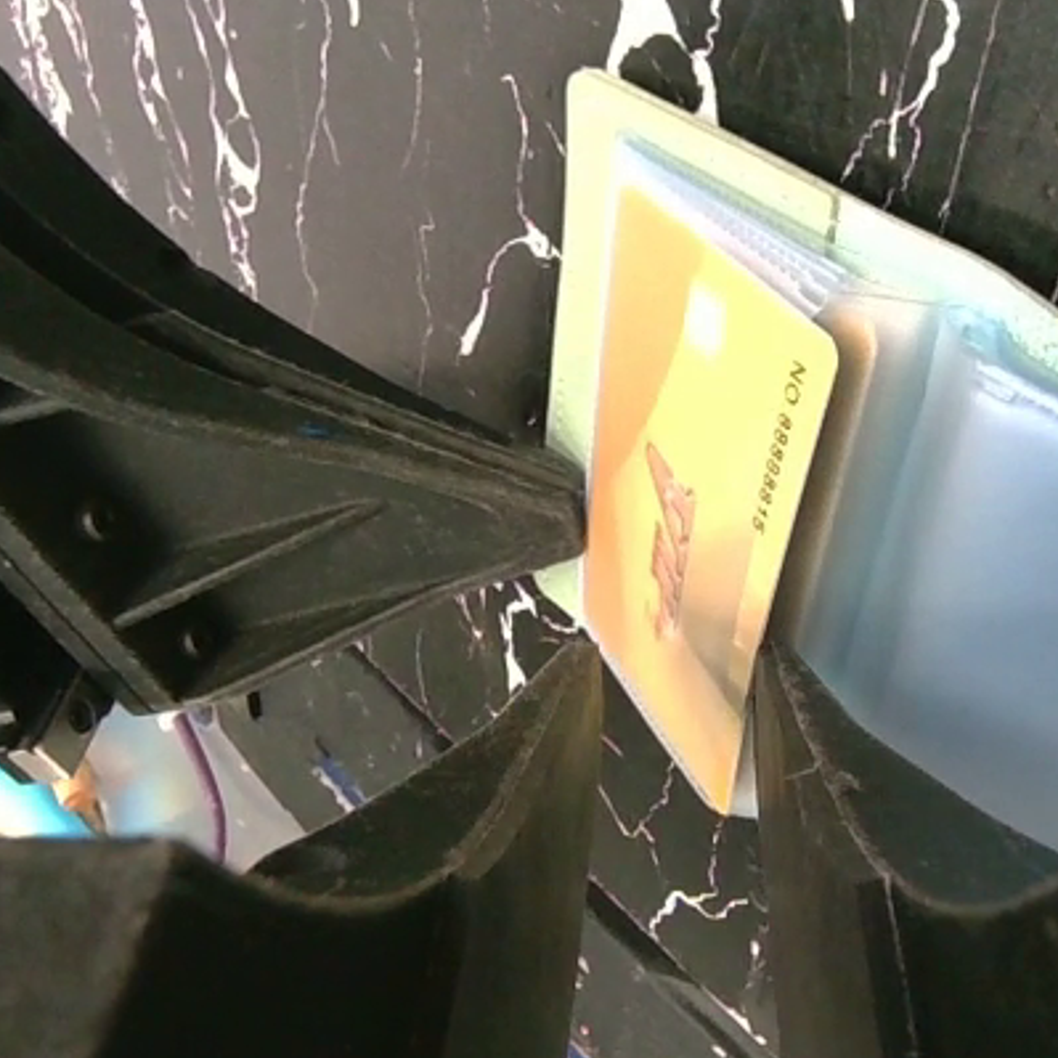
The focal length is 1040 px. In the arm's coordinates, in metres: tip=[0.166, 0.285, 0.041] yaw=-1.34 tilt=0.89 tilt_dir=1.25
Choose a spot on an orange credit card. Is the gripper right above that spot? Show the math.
Orange credit card: pixel (717, 372)
Going straight down, the gripper lands at: (720, 650)
Error right in the picture ≈ -0.002 m
Error up in the picture ≈ 0.043 m
Picture right, in the arm's axes = (cos(yaw), sin(yaw)) = (cos(-1.34), sin(-1.34)) = (0.229, -0.973)
Picture up, in the arm's axes = (-sin(yaw), cos(yaw)) = (0.973, 0.229)
Move = error right × picture right + error up × picture up = -0.002 × (0.229, -0.973) + 0.043 × (0.973, 0.229) = (0.041, 0.012) m
Target = tip + move = (0.166, 0.285) + (0.041, 0.012) = (0.207, 0.297) m
Distance to move = √(0.041² + 0.012²) = 0.043 m
Lined up (within 0.02 m)? 0.043 ≥ 0.02, so no
